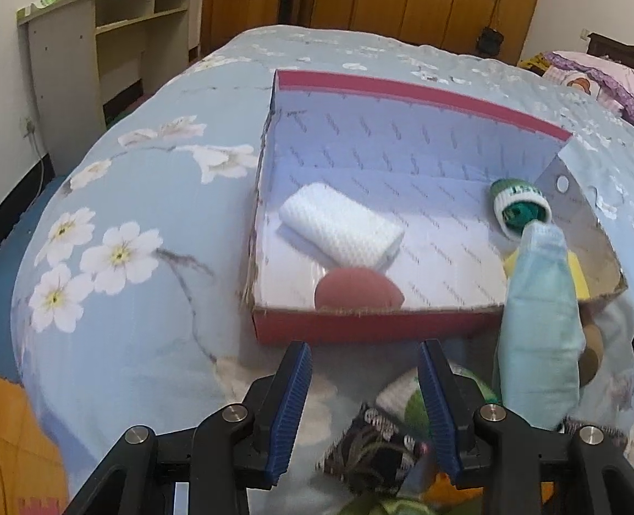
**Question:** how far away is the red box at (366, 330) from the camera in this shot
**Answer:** Roughly 7.0 inches

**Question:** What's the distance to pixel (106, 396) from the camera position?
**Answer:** Roughly 6.2 inches

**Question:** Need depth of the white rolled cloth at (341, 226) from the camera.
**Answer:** Roughly 9.0 inches

